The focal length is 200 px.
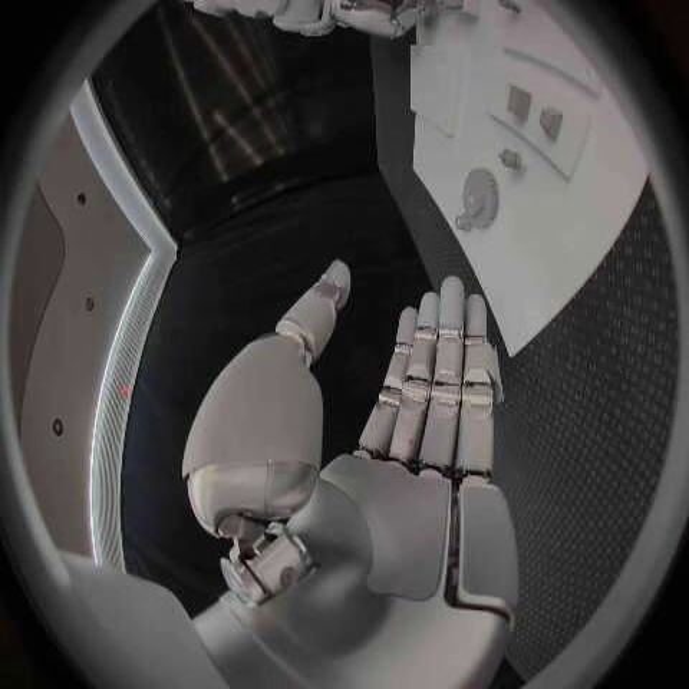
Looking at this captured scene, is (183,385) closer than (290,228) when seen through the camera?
Yes

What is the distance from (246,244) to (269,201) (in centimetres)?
46.3

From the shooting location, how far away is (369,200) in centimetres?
116.6

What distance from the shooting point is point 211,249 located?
1350 millimetres

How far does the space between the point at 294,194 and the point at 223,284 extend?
82.9cm

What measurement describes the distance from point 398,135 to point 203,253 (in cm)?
173.1

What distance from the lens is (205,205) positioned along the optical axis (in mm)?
1340

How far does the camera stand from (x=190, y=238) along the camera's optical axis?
1.529 meters

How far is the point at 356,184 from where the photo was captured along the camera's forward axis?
127.7 cm

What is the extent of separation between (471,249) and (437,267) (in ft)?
0.441

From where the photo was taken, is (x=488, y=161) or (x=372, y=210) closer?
(x=488, y=161)

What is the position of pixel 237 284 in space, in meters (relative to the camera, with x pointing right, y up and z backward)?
(-0.679, 0.303, -1.072)

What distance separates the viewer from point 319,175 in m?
1.298

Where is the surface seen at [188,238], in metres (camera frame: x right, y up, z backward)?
(-1.668, 0.903, -1.529)

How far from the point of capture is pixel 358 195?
1208 mm

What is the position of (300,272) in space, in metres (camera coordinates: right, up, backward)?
(-0.250, 0.319, -1.001)

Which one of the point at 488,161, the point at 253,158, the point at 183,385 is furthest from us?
the point at 253,158

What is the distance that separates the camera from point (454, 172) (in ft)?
0.732

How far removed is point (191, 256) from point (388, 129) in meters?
1.877

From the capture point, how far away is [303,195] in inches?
53.09

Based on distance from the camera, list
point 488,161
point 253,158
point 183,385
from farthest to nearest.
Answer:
1. point 253,158
2. point 183,385
3. point 488,161

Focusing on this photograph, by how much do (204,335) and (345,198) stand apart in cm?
116.2
